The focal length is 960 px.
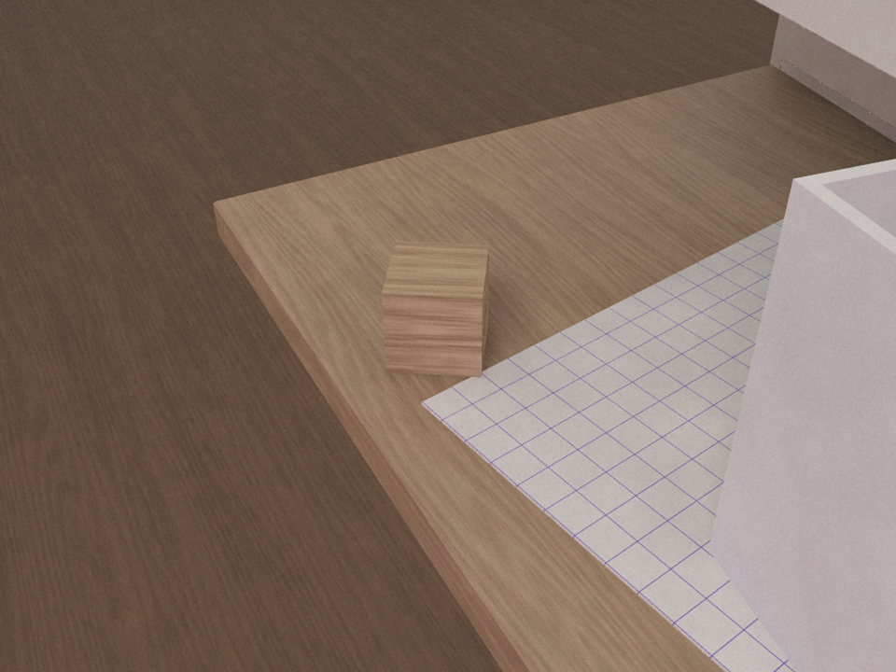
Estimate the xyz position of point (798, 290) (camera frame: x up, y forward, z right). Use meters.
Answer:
(0.014, 0.299, 0.110)

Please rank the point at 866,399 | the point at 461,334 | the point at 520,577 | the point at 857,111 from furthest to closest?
the point at 857,111 > the point at 461,334 > the point at 520,577 > the point at 866,399

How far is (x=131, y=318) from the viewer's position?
1669 millimetres

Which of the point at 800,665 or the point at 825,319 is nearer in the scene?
the point at 825,319

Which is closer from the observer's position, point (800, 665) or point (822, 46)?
point (800, 665)

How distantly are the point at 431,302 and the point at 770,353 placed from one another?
0.593 feet

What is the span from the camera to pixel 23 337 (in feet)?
5.35

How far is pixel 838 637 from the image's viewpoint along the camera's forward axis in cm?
31.7

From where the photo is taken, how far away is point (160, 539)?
4.168ft

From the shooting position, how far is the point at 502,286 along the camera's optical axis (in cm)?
55.0

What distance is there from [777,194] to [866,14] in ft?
0.87

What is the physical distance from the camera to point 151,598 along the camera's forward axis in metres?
1.19

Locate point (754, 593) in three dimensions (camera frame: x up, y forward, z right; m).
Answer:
(-0.098, 0.364, 0.117)

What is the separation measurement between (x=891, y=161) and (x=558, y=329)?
23.7 centimetres

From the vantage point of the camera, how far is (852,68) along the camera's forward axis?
69.7 cm

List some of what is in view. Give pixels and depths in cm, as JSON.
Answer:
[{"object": "cube", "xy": [436, 308], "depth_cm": 45.9}]

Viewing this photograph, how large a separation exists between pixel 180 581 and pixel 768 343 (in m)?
1.05

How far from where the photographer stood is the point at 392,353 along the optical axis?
1.570 ft
